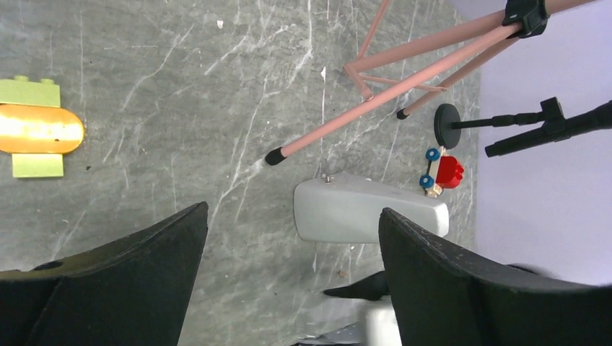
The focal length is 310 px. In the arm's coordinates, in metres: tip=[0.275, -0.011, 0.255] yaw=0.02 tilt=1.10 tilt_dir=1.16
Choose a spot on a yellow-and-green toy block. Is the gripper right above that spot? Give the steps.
Yellow-and-green toy block: pixel (41, 127)
Where the gripper would land: (157, 199)
Offset right in the picture ≈ -0.100 m
Offset up in the picture ≈ 0.059 m
Picture right, in the arm's axes = (cos(yaw), sin(yaw)) = (cos(0.02), sin(0.02)) = (1.000, 0.020)
Picture up, in the arm's axes = (-sin(yaw), cos(yaw)) = (-0.020, 1.000)
Move = offset right * picture right + offset up * picture up = -0.100 * (1.000, 0.020) + 0.059 * (-0.020, 1.000) = (-0.101, 0.057) m
Goal = tip + move = (0.275, -0.011) + (-0.101, 0.057) = (0.174, 0.046) m
Distance to move = sqrt((-0.101)^2 + 0.057^2) = 0.116 m
Lined up (within 0.02 m)? 0.116 >= 0.02, so no
